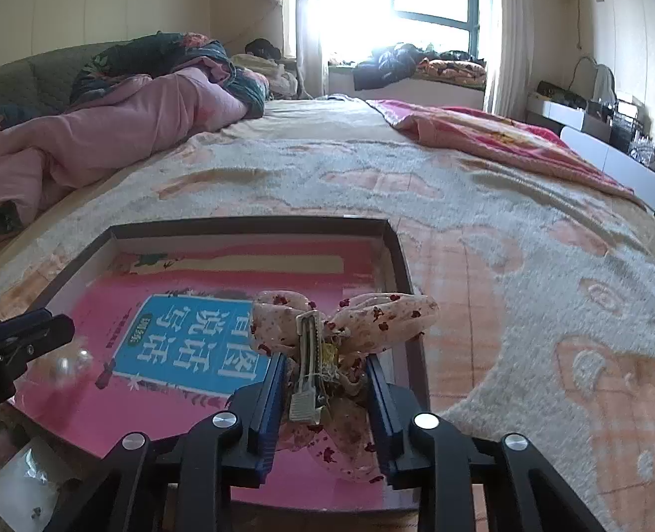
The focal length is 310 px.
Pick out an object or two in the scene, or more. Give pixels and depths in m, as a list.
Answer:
- floral fabric bow hair clip (341, 323): 0.119 m
- blurred pearly blob (70, 366): 0.148 m

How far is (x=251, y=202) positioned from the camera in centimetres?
38.8

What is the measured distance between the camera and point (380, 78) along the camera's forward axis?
2.21 meters

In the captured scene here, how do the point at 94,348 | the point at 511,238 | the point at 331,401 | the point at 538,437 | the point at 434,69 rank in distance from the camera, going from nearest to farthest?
the point at 331,401 < the point at 538,437 < the point at 94,348 < the point at 511,238 < the point at 434,69

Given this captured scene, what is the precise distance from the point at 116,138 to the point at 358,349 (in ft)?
2.44

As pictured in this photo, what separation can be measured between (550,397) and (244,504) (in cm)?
19.1

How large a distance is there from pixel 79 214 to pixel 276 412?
544 millimetres

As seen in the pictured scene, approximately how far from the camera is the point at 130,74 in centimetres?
82.5

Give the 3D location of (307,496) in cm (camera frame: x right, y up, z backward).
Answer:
(-0.9, -10.7, -11.2)

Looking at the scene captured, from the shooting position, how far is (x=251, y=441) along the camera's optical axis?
6.6 cm

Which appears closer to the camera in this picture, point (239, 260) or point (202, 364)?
point (202, 364)

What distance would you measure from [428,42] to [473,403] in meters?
3.35

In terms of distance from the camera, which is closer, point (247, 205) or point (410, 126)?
point (247, 205)

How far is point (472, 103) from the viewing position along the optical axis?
2190 mm

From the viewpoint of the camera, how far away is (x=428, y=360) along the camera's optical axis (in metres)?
0.18

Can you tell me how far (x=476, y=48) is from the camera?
223.5 centimetres

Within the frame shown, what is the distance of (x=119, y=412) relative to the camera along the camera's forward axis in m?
0.14

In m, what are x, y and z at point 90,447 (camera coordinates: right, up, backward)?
(-0.142, -0.105, -0.116)
